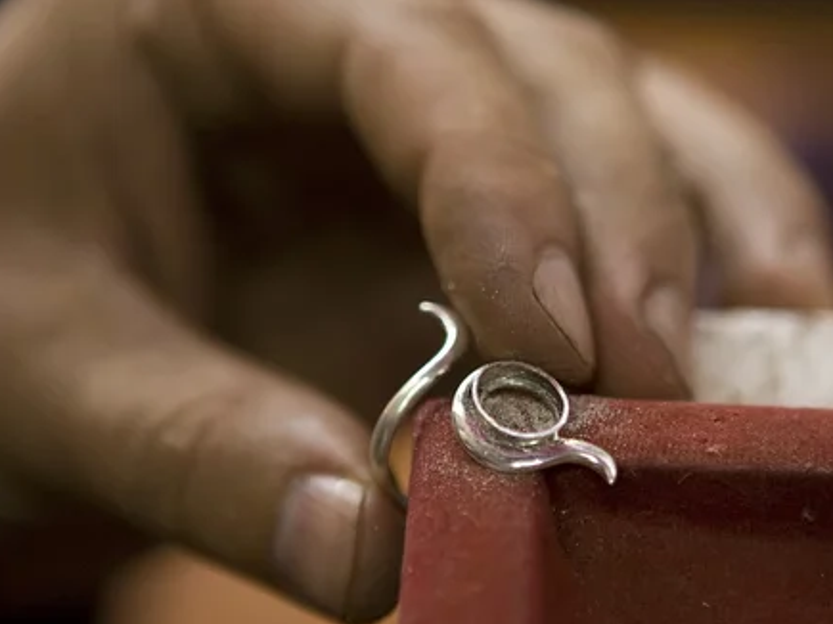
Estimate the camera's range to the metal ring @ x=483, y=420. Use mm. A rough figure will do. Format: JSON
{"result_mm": 242}
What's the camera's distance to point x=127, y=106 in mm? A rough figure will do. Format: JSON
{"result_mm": 361}
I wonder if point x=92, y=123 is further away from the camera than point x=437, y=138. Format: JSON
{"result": true}
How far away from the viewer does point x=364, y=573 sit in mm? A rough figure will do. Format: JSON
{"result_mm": 283}
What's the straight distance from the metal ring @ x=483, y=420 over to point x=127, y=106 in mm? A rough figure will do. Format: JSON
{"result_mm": 148}
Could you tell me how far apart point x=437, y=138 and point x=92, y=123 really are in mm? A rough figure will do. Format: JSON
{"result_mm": 88}
